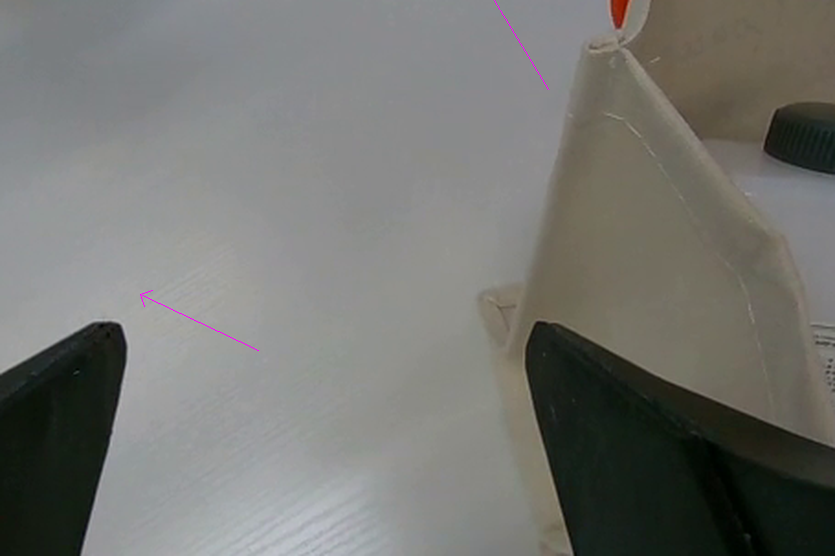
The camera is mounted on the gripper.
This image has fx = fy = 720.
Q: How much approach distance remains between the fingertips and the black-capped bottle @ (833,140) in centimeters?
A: 8.6 centimetres.
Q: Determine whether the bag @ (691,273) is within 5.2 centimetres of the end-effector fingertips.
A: No.
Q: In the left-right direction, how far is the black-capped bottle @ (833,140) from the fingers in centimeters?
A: Right: 16.0 centimetres.
